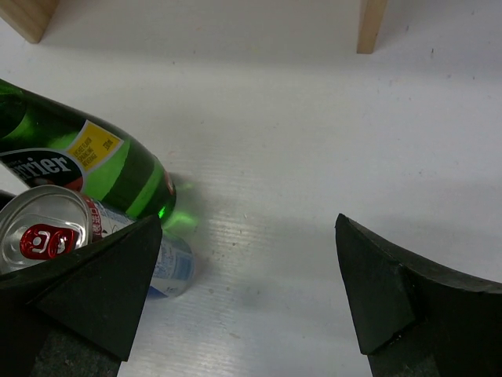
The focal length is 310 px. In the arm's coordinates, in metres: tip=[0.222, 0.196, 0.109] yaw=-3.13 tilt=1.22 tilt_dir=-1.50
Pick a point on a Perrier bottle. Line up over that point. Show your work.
Perrier bottle: at (52, 144)
Where the gripper would land: (274, 253)
Offset right in the image ≈ -0.096 m
Offset up in the image ≈ 0.038 m
Image right, in the arm's axes = (cos(yaw), sin(yaw)) = (cos(-3.13), sin(-3.13)) = (-1.000, -0.012)
Image up, in the arm's axes = (-sin(yaw), cos(yaw)) = (0.012, -1.000)
Move = offset right × image right + offset up × image up = -0.096 × (-1.000, -0.012) + 0.038 × (0.012, -1.000) = (0.096, -0.037) m
Goal = tip + move = (0.222, 0.196) + (0.096, -0.037) = (0.318, 0.159) m
Length of the move = √(0.096² + (-0.037)²) = 0.103 m
Lined up before moving (within 0.02 m)? 0.103 ≥ 0.02, so no
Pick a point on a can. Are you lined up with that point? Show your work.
Can: at (51, 220)
Where the gripper would land: (274, 253)
Offset right in the image ≈ -0.082 m
Offset up in the image ≈ -0.002 m
Image right, in the arm's axes = (cos(yaw), sin(yaw)) = (cos(-3.13), sin(-3.13)) = (-1.000, -0.012)
Image up, in the arm's axes = (-sin(yaw), cos(yaw)) = (0.012, -1.000)
Move = offset right × image right + offset up × image up = -0.082 × (-1.000, -0.012) + (-0.002) × (0.012, -1.000) = (0.082, 0.003) m
Goal = tip + move = (0.222, 0.196) + (0.082, 0.003) = (0.304, 0.199) m
Length of the move = √(0.082² + 0.003²) = 0.082 m
Lined up (within 0.02 m)? 0.082 ≥ 0.02, so no
